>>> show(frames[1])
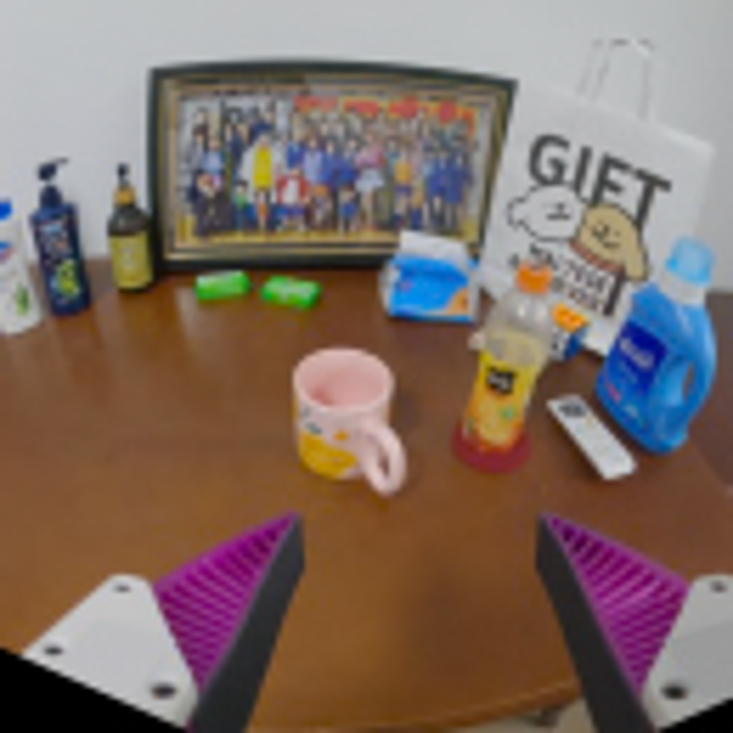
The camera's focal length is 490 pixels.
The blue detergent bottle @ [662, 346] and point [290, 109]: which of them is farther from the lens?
Point [290, 109].
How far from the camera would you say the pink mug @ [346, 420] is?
52.1 cm.
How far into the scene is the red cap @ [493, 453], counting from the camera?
61.6 cm.
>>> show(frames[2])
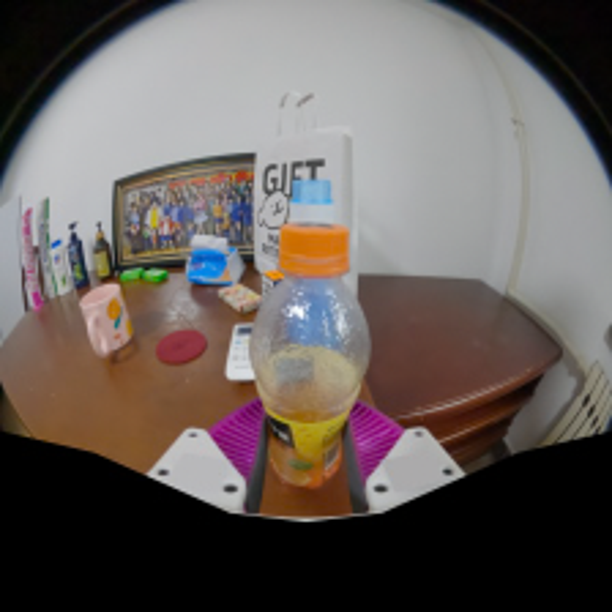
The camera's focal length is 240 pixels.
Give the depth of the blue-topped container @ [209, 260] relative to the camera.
69.6 cm.
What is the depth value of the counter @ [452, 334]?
63.2 cm.
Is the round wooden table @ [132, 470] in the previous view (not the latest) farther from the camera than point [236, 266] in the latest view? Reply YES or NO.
NO.
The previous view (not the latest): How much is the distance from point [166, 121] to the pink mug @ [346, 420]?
70.4 cm.
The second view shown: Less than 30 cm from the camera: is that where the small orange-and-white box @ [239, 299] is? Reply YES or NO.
NO.
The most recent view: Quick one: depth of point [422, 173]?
84.9 cm.
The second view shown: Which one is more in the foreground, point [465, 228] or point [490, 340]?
Point [490, 340].
